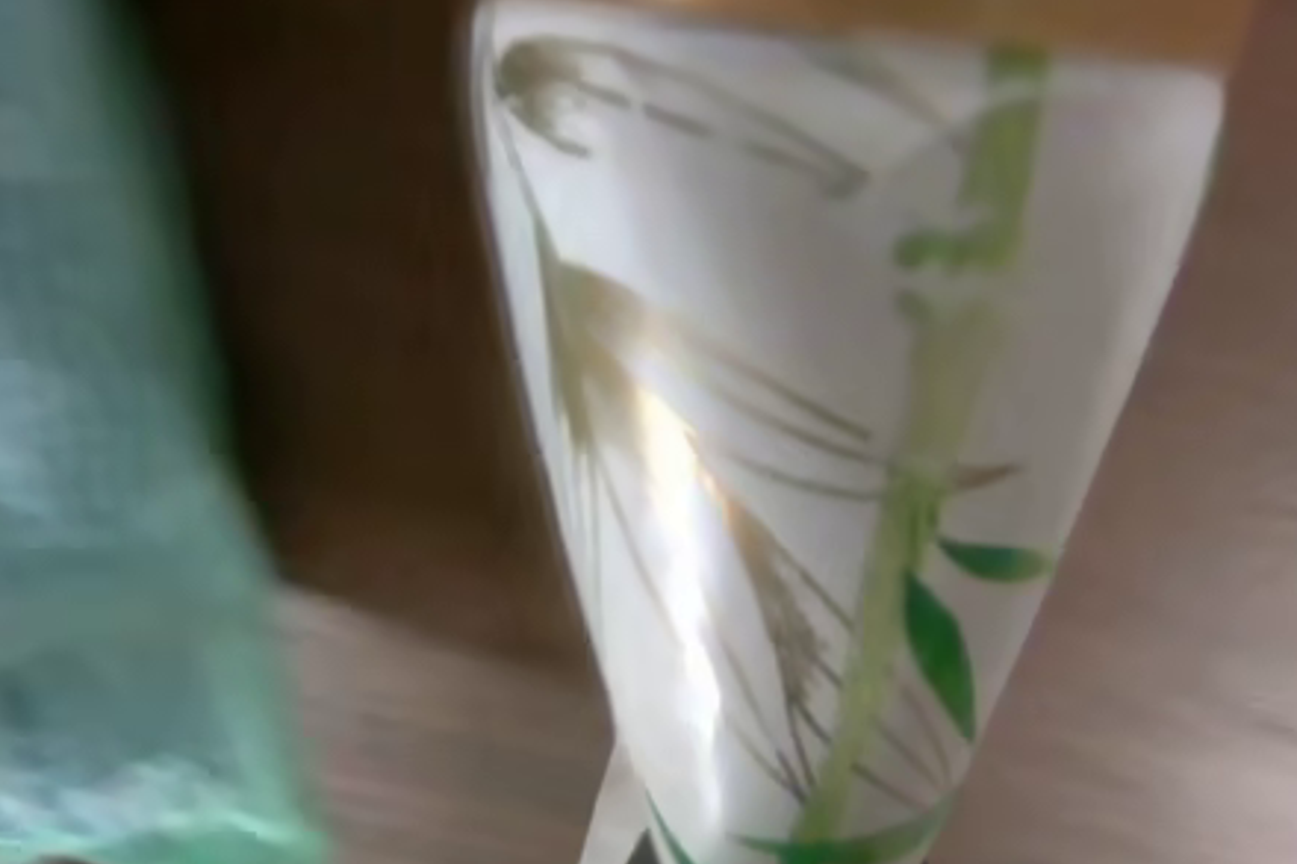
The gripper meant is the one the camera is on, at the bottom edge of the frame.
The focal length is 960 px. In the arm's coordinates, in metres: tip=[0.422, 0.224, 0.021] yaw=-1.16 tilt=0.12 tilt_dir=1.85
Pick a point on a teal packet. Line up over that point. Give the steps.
Teal packet: pixel (57, 676)
Where the gripper would land: (791, 711)
Gap right in the picture: about -0.073 m
Gap up in the picture: about 0.014 m
Picture right, in the arm's axes = (cos(yaw), sin(yaw)) = (cos(-1.16), sin(-1.16)) = (0.399, -0.917)
Picture up, in the arm's axes = (-sin(yaw), cos(yaw)) = (0.917, 0.399)
Move = gap right * picture right + gap up * picture up = -0.073 * (0.399, -0.917) + 0.014 * (0.917, 0.399) = (-0.016, 0.073) m
New position = tip + move = (0.422, 0.224) + (-0.016, 0.073) = (0.406, 0.297) m
Length of the move = sqrt((-0.016)^2 + 0.073^2) = 0.075 m
Lined up to begin with (within 0.02 m)? 0.075 >= 0.02, so no
